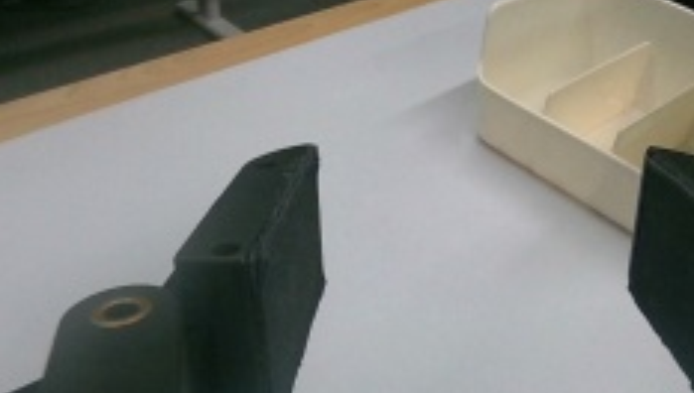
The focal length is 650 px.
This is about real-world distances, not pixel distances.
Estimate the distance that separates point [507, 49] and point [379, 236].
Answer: The distance is about 17.1 cm.
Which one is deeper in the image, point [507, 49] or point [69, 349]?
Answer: Point [507, 49] is deeper.
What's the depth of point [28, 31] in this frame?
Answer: It's about 203.7 cm away.
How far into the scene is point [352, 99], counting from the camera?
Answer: Looks like 49.6 cm.
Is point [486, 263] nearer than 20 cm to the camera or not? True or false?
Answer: false
